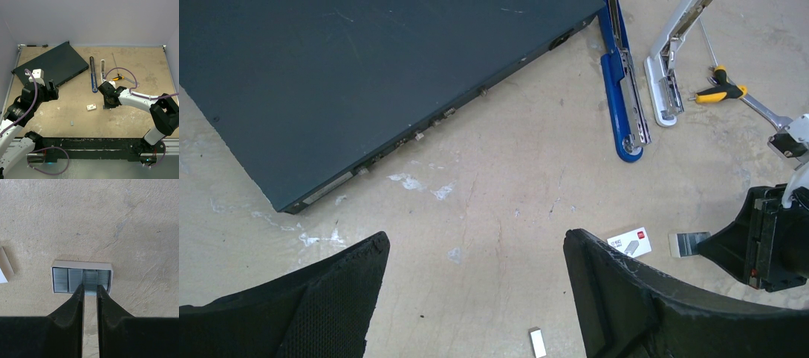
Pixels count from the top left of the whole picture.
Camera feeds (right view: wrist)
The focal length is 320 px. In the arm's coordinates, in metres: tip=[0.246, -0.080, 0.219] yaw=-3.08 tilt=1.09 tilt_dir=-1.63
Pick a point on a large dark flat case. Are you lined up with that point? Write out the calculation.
Large dark flat case: pixel (365, 82)
Where the gripper would land if it went straight down: (447, 250)
Error right in the picture ≈ -0.091 m
Error up in the picture ≈ 0.160 m
Picture right, in the arm's axes = (cos(yaw), sin(yaw)) = (cos(-3.08), sin(-3.08)) = (-0.998, -0.062)
Picture up, in the arm's axes = (-sin(yaw), cos(yaw)) = (0.062, -0.998)
Move = error right × picture right + error up × picture up = -0.091 × (-0.998, -0.062) + 0.160 × (0.062, -0.998) = (0.101, -0.154) m
Goal = tip + move = (0.246, -0.080) + (0.101, -0.154) = (0.347, -0.234) m
Distance to move = √(0.101² + (-0.154)²) = 0.184 m
Lined up (within 0.02 m)? 0.184 ≥ 0.02, so no
